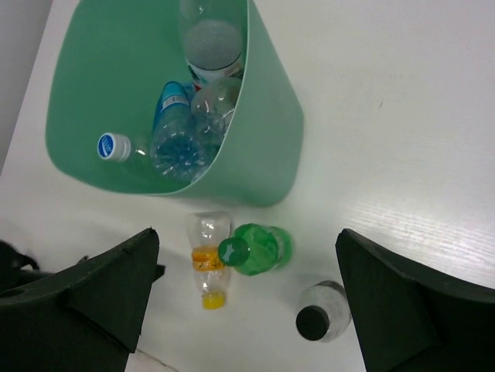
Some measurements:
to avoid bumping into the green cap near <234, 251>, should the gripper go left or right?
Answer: right
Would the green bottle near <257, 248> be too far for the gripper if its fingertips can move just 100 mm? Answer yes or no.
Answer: yes
